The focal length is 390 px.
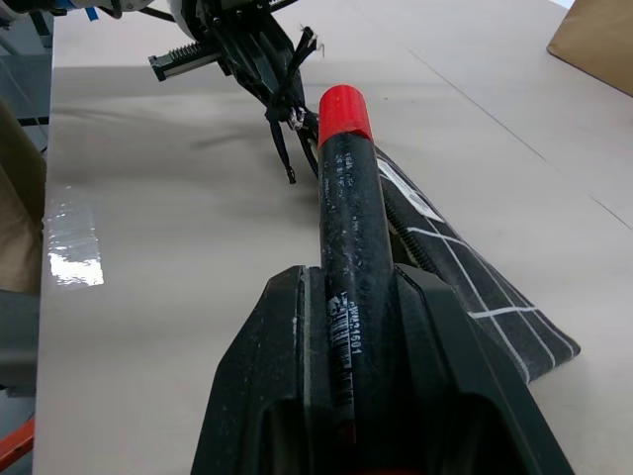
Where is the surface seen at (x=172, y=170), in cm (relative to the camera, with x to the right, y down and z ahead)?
(-9.7, -4.7, 27.5)

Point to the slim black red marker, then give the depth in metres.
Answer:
(346, 199), 0.098 metres

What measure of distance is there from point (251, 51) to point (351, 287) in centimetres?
18.9

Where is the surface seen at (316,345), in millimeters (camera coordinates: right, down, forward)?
(1, 18, 66)

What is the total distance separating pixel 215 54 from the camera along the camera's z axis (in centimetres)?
24.4

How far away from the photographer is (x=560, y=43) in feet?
1.681

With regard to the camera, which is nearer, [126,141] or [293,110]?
[293,110]

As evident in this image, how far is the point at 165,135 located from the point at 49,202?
0.095 metres

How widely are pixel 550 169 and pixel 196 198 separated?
28.7 cm

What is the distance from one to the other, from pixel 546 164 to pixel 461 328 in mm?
327

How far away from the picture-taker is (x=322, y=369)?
0.064 metres

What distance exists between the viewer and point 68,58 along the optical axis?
36.8cm

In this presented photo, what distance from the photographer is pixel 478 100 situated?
39.6 centimetres

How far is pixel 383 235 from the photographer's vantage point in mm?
92

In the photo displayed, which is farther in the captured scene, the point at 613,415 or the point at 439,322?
the point at 613,415

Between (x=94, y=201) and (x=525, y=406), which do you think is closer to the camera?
(x=525, y=406)

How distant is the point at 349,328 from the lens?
0.072 metres

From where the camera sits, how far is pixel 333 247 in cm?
9.0
